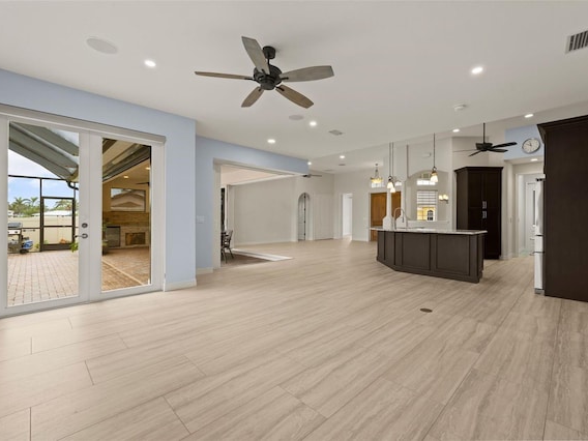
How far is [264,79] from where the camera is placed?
2876mm

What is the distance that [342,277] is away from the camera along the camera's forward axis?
5548 millimetres

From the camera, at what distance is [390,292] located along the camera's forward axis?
4419 millimetres

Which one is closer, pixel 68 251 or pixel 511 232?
pixel 68 251

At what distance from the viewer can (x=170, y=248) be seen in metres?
4.79

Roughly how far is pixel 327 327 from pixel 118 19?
3.63m

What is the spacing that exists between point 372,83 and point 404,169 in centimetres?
601

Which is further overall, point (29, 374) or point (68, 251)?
point (68, 251)

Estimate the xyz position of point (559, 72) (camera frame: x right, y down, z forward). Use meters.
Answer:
(3.31, -1.83, 3.29)

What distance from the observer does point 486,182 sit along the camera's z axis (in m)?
7.71

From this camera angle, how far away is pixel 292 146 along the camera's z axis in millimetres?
7051

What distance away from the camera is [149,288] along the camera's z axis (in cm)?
470

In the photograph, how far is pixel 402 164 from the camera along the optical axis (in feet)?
29.8

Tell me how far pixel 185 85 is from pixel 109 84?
3.30 feet

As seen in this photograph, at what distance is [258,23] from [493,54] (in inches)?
99.8

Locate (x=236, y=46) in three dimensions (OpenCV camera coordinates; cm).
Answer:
(-60, -183, 293)

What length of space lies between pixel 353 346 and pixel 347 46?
303cm

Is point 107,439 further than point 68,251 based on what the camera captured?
No

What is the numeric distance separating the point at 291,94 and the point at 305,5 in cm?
88

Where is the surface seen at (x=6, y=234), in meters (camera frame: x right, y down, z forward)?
(-3.54, 0.17, 3.57)

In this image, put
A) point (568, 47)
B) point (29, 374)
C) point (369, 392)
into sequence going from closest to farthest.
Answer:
point (369, 392) → point (29, 374) → point (568, 47)

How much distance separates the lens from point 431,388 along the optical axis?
1.94 meters

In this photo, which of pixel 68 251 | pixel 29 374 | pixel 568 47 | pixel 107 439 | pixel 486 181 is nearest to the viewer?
pixel 107 439
